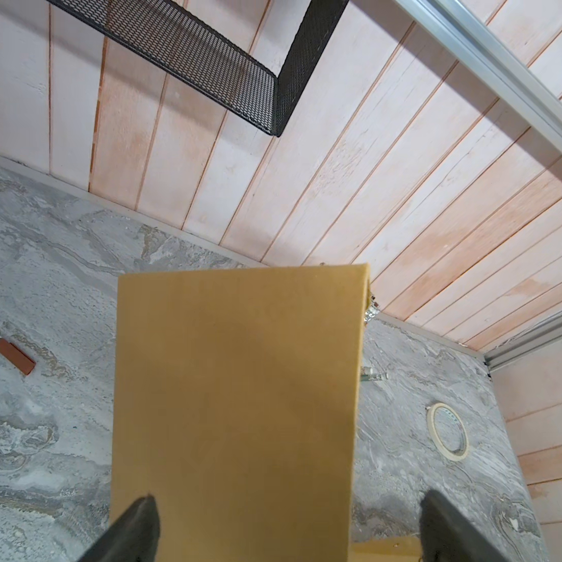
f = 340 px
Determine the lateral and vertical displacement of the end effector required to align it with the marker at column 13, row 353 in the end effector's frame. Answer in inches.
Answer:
left by 10.5, down by 3.8
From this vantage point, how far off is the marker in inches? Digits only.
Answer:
13.1
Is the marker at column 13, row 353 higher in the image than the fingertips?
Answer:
yes
